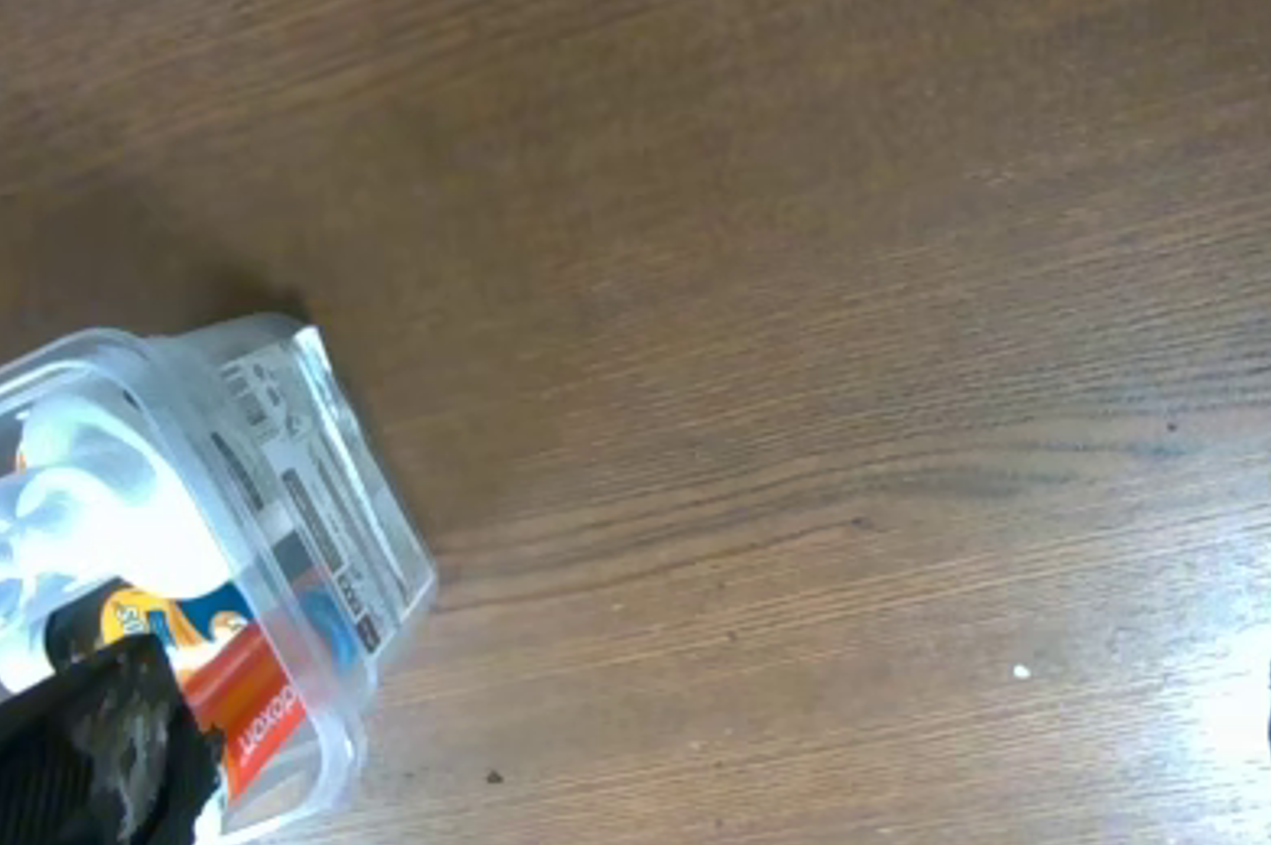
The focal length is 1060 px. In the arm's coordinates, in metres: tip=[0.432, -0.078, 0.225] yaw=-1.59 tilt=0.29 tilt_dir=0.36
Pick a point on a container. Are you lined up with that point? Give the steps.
Container: at (216, 479)
Going straight down, the gripper lands at: (773, 301)
Error right in the image ≈ -0.130 m
Error up in the image ≈ -0.033 m
Image right, in the arm's axes = (cos(yaw), sin(yaw)) = (cos(-1.59), sin(-1.59)) = (-0.019, -1.000)
Image up, in the arm's axes = (-sin(yaw), cos(yaw)) = (1.000, -0.019)
Move = error right · image right + error up · image up = -0.130 · (-0.019, -1.000) + (-0.033) · (1.000, -0.019) = (-0.031, 0.131) m
Goal = tip + move = (0.432, -0.078) + (-0.031, 0.131) = (0.401, 0.053) m
Length of the move = √((-0.031)² + 0.131²) = 0.135 m
Lined up (within 0.02 m)? 0.135 ≥ 0.02, so no
